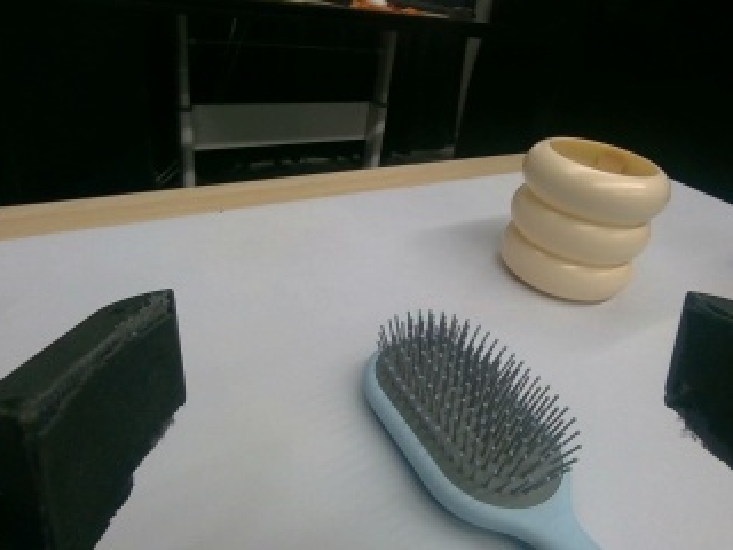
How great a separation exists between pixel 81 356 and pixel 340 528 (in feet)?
0.555

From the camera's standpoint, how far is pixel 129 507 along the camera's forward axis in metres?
0.200

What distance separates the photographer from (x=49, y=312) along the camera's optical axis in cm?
28.8

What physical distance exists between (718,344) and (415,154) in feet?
7.941

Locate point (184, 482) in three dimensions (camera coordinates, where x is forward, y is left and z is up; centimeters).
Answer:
(21.2, 7.7, -8.8)

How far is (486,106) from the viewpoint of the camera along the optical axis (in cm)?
159.6

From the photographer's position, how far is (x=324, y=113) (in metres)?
1.891

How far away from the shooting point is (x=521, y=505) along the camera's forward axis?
20.1cm

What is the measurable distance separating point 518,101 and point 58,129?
1.268 metres

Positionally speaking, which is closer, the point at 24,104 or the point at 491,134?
the point at 24,104

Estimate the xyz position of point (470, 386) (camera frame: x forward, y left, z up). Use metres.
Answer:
(0.250, -0.053, -0.056)

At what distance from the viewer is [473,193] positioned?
0.522 meters

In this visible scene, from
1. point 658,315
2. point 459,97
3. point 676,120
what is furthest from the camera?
point 459,97

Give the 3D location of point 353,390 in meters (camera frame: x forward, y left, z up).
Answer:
(0.269, 0.007, -0.063)

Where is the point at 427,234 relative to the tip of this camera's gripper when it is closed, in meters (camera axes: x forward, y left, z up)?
(0.318, -0.040, 0.042)

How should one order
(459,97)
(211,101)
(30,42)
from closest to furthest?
(30,42) < (211,101) < (459,97)

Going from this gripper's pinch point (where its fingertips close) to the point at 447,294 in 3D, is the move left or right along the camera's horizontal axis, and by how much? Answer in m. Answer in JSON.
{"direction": "right", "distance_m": 0.046}

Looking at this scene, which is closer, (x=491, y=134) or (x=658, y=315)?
(x=658, y=315)

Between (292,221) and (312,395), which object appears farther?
(292,221)

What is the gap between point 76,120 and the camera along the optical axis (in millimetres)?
1350

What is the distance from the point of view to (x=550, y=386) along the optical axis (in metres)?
0.291

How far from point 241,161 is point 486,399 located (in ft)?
6.707

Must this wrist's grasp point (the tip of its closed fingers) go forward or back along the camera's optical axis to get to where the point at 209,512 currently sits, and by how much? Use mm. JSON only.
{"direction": "forward", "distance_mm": 90}

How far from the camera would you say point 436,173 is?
62.3 cm

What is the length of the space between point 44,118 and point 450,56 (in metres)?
1.570

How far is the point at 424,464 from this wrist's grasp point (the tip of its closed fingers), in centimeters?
12.7

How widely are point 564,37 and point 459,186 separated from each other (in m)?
0.894
